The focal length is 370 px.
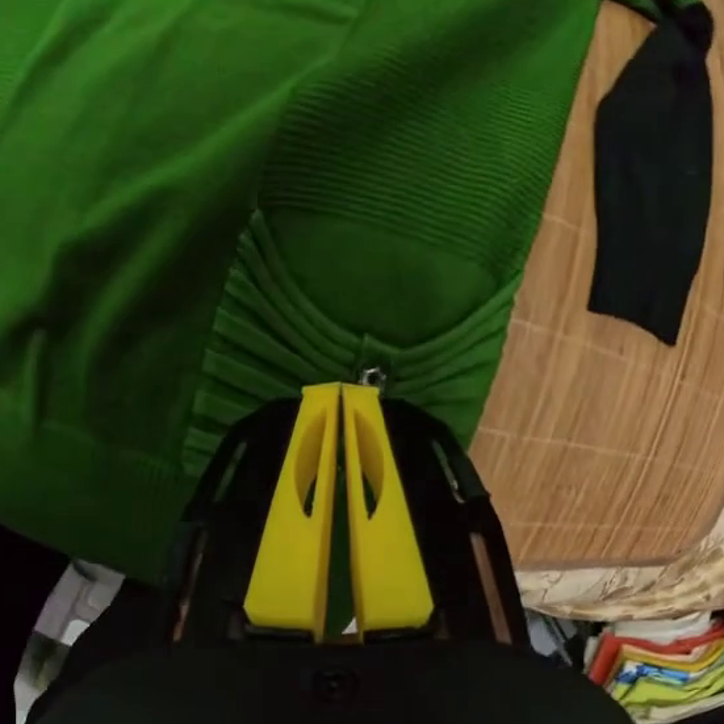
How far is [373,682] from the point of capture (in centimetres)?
4.0

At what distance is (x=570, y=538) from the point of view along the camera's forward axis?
31.3 centimetres

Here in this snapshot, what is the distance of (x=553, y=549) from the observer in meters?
0.312

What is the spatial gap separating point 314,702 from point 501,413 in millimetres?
251

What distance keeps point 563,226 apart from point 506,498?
21.7 centimetres

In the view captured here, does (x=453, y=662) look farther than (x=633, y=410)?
No

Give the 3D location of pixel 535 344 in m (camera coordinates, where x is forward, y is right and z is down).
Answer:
(0.253, 0.126, -0.015)

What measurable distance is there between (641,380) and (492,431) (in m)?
0.164

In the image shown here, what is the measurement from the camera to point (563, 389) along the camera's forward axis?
267 millimetres

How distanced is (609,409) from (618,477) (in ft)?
0.279

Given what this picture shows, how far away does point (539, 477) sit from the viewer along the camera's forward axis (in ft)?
0.934

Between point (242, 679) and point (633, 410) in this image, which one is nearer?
point (242, 679)

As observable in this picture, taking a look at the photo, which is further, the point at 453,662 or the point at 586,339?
the point at 586,339

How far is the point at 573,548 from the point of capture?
318mm

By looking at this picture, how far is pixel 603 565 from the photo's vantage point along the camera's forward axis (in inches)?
13.52

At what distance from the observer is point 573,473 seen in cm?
29.1

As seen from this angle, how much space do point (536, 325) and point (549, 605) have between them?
0.337m

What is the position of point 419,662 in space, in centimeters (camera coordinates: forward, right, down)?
(4.3, 1.0, 4.4)

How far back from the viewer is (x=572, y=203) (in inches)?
9.08

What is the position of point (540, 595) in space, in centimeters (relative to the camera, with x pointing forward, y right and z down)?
(33.0, 20.6, 25.3)

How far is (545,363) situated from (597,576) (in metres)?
0.306
